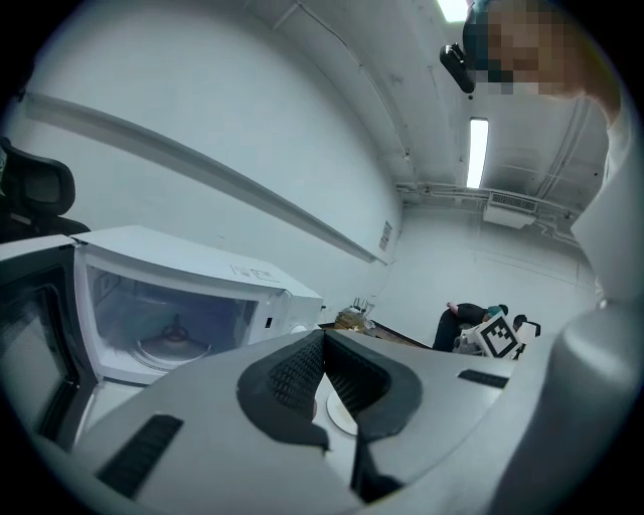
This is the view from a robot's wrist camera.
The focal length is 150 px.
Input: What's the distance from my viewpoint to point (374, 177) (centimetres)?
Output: 218.3
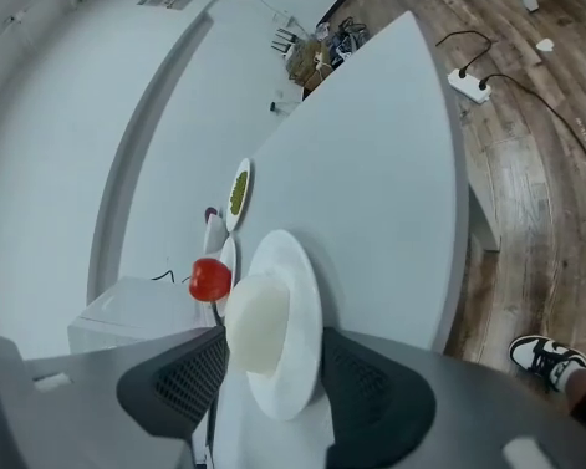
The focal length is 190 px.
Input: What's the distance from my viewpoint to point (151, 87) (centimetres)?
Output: 101.3
